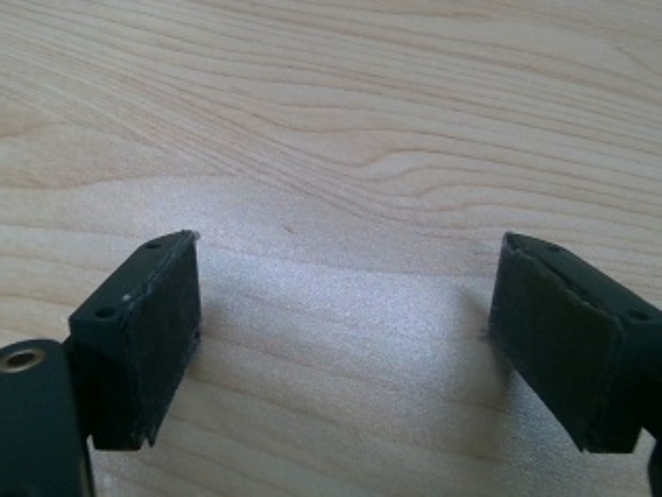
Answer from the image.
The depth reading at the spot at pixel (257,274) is 11 centimetres.
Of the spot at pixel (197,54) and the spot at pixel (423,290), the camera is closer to the spot at pixel (423,290).
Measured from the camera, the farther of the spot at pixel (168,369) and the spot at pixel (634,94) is the spot at pixel (634,94).
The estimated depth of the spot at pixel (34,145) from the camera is 12 centimetres.
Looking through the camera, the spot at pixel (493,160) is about 13 centimetres away.
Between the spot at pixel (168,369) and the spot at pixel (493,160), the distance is 10 centimetres.
